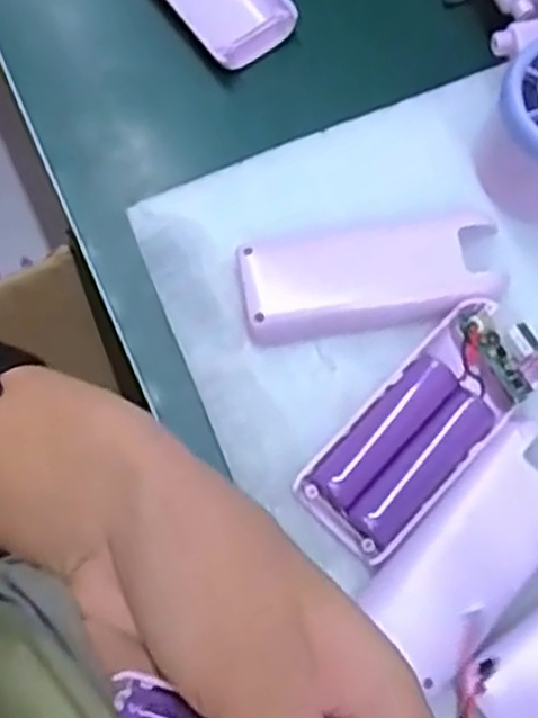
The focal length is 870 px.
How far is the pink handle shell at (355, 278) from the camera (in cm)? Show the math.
Endpoints: (246, 316), (506, 276)
Physical size ≈ 10.6 cm
Apparent size = √((506 − 246)² + (316 − 276)²) = 263 px
Distance from the camera = focal length × physical size / apparent size = 870 × 10.6 / 263 = 35.1 cm
